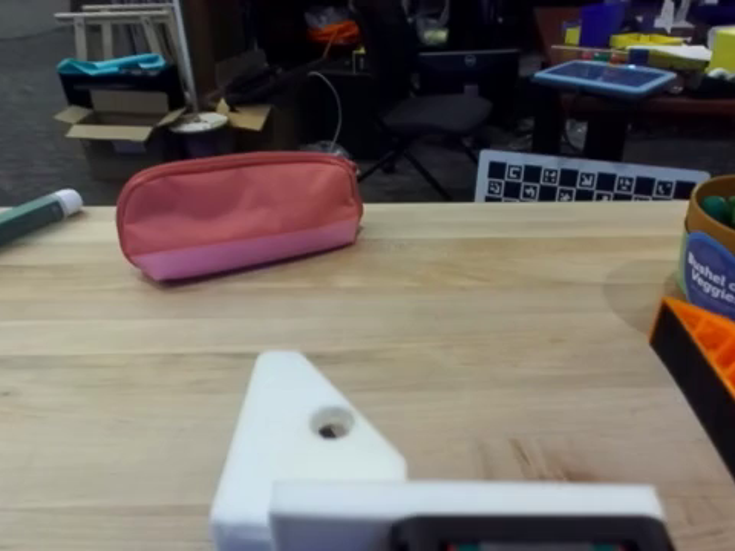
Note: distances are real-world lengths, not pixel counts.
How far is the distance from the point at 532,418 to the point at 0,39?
6.904 metres

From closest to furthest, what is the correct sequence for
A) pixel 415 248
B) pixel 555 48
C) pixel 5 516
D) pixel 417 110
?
pixel 5 516 < pixel 415 248 < pixel 555 48 < pixel 417 110

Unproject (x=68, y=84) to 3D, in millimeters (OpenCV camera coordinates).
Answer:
(-1681, -1073, 3256)

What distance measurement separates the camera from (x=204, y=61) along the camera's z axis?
3428 millimetres

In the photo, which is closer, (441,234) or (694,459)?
(694,459)

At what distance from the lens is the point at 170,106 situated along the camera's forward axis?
323.2 centimetres

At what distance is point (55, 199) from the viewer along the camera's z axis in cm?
65.6

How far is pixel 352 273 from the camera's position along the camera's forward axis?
54.4 centimetres

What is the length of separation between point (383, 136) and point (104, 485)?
283.5 centimetres

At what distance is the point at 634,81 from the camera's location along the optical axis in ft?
4.576

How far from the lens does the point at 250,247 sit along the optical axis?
0.553m

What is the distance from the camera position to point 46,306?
20.47 inches

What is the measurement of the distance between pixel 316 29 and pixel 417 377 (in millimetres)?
3747

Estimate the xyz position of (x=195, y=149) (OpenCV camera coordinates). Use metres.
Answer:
(-0.923, -0.679, 3.070)

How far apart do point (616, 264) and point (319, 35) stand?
3.609m

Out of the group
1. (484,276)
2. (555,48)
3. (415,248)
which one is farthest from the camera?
(555,48)

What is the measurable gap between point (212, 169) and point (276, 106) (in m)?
2.841

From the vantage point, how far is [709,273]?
41.6cm

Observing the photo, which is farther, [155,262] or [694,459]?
[155,262]

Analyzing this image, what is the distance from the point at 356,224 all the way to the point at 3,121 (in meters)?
4.411

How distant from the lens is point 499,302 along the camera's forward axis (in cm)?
49.5

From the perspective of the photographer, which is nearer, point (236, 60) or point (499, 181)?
point (499, 181)

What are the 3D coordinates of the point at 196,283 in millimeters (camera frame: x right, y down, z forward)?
(-161, 8, 539)
